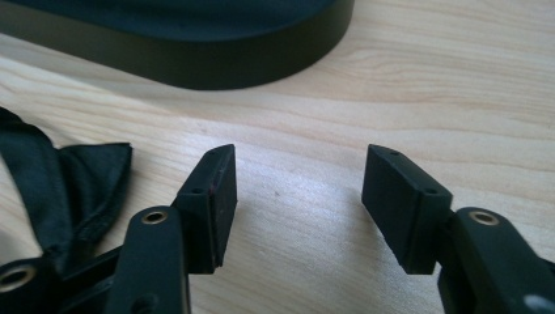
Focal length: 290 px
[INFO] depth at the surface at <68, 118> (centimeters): 13.9
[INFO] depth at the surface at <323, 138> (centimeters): 12.8
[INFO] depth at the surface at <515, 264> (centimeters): 5.0
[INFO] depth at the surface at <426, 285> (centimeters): 9.7
